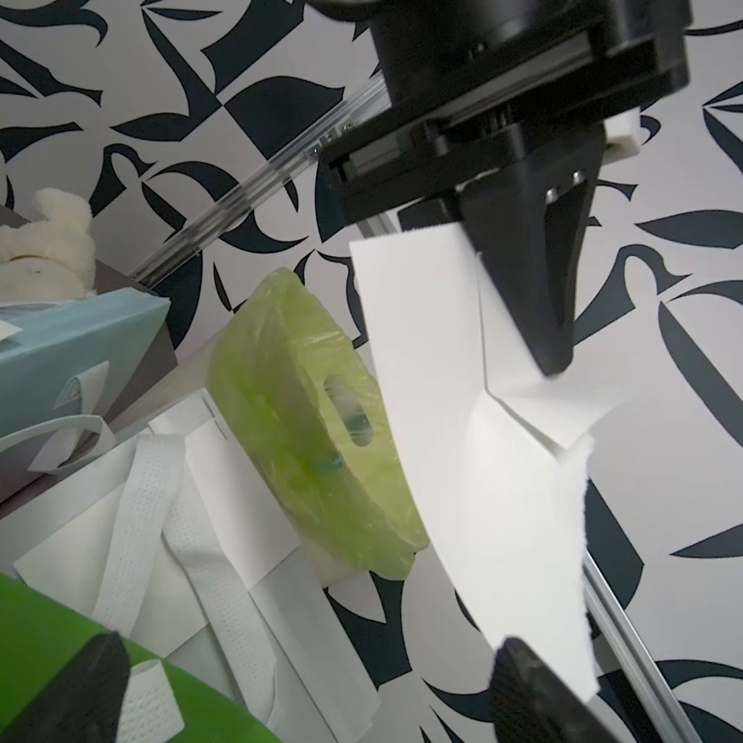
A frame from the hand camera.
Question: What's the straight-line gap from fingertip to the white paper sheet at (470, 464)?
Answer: 73 mm from the fingertips.

